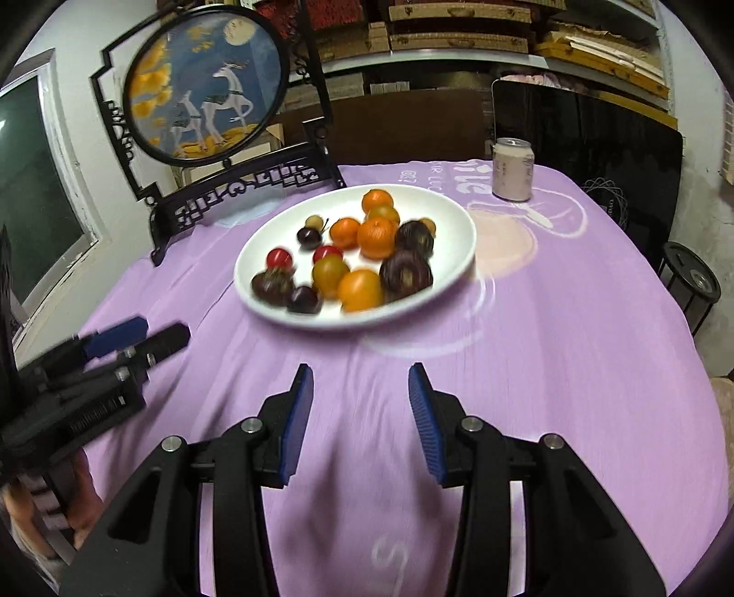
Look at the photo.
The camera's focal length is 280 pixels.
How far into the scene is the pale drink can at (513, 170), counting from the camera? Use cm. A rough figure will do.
33cm

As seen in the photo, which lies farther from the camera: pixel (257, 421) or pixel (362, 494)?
Pixel (362, 494)

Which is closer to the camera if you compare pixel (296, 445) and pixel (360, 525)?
Pixel (296, 445)

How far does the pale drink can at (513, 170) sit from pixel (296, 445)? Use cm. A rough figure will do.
41cm

